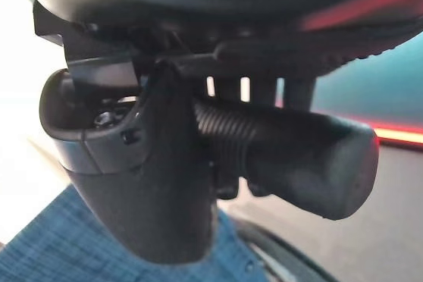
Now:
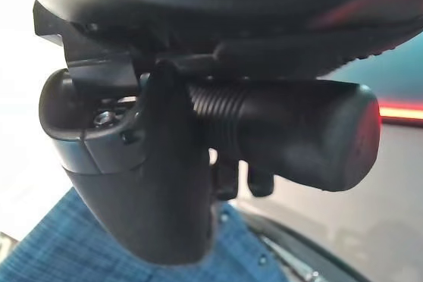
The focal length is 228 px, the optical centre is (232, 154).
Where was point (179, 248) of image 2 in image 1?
on the gripper
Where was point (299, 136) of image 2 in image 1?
moved
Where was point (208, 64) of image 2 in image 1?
on the gripper
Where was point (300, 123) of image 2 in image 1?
moved
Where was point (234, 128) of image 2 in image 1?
moved
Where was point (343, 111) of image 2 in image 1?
moved
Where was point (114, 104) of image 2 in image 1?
on the gripper
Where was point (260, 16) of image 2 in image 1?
on the gripper
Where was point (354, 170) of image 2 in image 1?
on the gripper
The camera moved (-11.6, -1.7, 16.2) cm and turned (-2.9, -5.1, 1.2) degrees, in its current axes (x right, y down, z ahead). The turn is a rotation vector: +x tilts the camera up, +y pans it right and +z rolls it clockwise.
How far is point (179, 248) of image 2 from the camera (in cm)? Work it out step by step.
Match in image 1: it moves with the camera, so can't triangulate
Depth by eye ≈ 8.8 cm
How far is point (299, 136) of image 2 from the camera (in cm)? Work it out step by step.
Match in image 1: it moved, so can't triangulate
Depth by eye ≈ 6.9 cm
